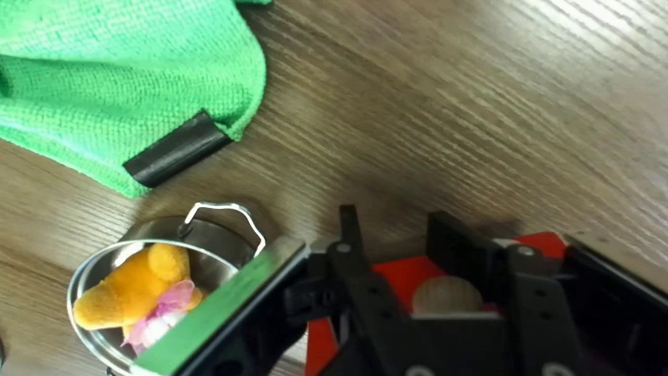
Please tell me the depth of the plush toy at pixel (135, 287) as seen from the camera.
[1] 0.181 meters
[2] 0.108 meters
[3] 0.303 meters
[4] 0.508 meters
1

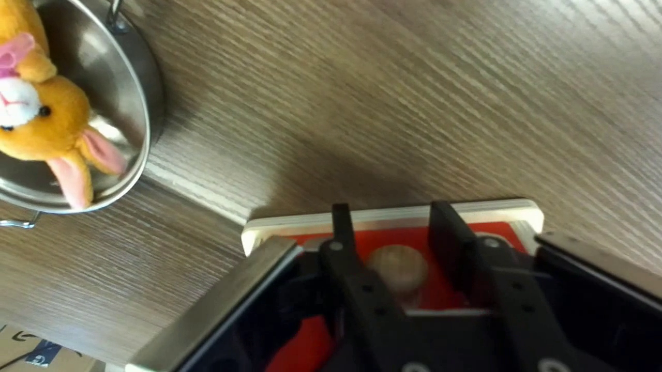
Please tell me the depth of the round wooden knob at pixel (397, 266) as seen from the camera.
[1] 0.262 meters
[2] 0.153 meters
2

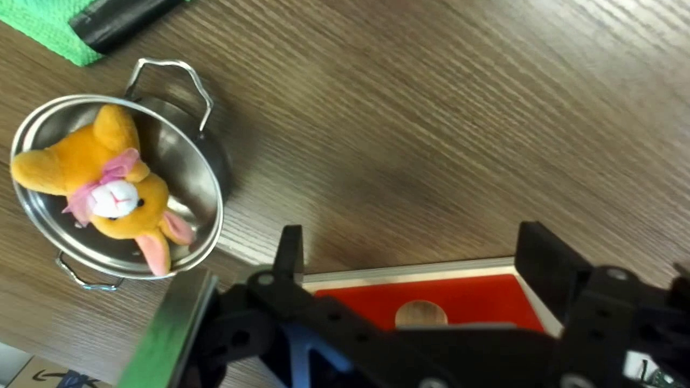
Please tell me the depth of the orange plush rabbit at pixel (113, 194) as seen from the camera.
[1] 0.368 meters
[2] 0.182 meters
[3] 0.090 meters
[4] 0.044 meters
2

